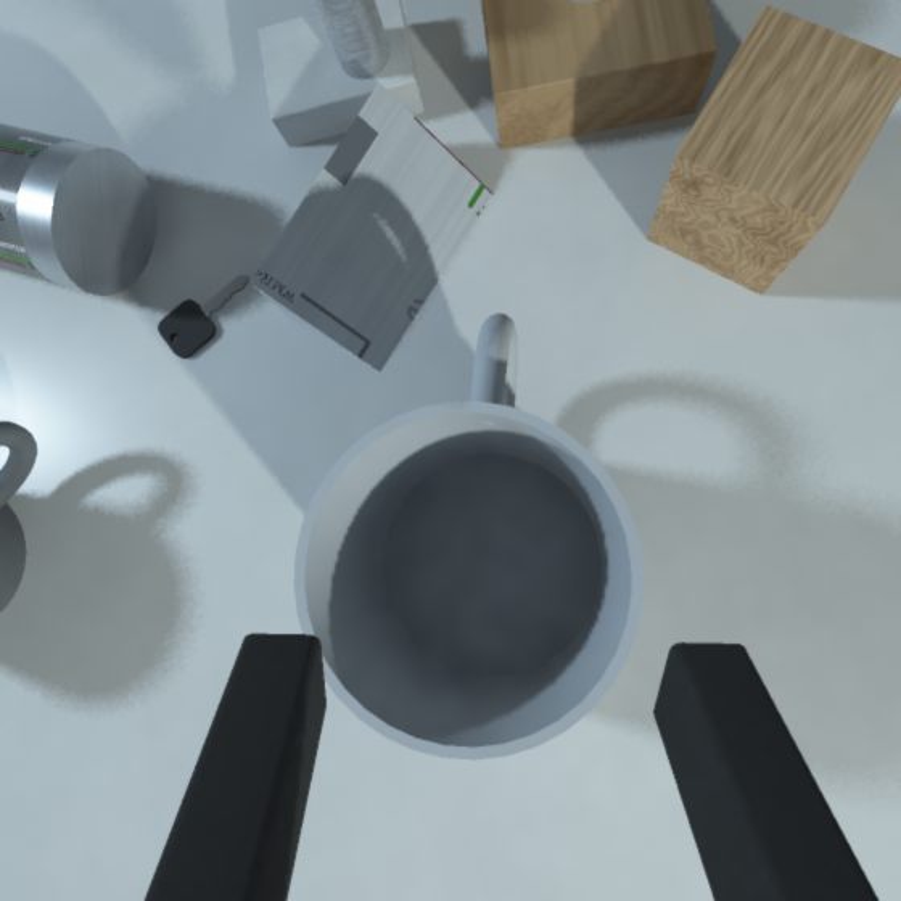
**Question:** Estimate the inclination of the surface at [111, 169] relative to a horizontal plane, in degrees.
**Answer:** 90

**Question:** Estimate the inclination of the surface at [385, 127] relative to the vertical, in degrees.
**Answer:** 49

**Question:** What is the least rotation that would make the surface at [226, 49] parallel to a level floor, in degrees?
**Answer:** 0

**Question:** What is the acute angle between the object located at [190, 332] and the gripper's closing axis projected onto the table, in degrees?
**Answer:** 40

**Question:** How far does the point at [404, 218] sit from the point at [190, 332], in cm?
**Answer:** 10.7

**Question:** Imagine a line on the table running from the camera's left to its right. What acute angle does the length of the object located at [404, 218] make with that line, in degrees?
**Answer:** 58

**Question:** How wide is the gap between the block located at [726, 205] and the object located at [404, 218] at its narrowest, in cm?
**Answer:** 6.7

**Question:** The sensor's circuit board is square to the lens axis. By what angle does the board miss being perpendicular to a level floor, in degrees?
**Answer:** 79

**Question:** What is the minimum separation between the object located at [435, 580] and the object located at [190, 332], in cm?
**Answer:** 11.0

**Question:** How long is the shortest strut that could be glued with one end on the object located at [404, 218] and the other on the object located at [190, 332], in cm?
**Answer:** 2.6

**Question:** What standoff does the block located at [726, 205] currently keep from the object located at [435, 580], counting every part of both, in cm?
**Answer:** 7.3

